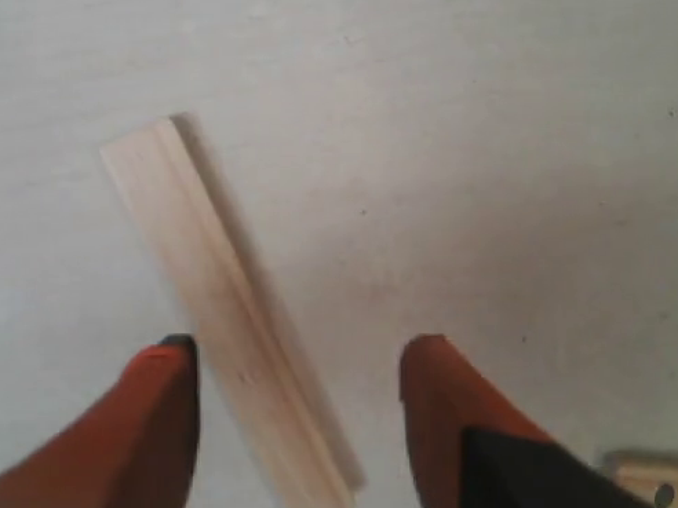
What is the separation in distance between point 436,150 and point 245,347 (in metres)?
0.072

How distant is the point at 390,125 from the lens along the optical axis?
0.580ft

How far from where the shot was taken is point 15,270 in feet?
0.498

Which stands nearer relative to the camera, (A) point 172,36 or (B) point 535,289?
(A) point 172,36

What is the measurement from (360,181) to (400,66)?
0.032 meters

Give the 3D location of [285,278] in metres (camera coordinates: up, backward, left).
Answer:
(-0.006, -0.173, 0.014)

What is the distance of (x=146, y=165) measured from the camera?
156mm

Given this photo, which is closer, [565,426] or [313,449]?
[313,449]

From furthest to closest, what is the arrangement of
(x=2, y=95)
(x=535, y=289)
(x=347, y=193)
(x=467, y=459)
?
(x=535, y=289)
(x=347, y=193)
(x=2, y=95)
(x=467, y=459)

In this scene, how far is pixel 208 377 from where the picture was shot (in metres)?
0.171

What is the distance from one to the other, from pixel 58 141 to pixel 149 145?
0.79 inches

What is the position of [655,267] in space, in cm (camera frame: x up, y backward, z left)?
(-0.4, -21.0, -9.4)

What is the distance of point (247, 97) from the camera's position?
0.163 meters

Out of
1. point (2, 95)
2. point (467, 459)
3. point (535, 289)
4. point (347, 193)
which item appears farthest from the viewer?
point (535, 289)

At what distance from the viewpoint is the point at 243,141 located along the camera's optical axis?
0.165 m

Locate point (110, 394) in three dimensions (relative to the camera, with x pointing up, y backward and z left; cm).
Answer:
(-1.9, -9.3, 3.1)

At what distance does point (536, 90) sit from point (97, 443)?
0.153 meters

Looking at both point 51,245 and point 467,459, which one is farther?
point 51,245

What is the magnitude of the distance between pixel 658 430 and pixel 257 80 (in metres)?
0.161

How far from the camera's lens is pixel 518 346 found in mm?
199

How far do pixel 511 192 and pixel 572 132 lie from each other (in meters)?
0.025

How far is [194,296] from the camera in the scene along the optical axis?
16.3cm

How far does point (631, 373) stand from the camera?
0.699 ft
